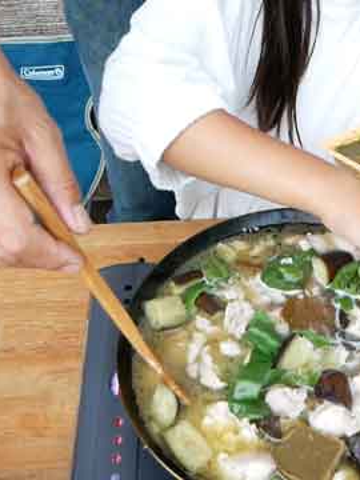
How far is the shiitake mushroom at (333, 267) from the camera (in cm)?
87.2
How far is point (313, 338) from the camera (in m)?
0.81
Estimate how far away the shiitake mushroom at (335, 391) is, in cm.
75.9
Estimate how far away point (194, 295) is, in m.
0.83
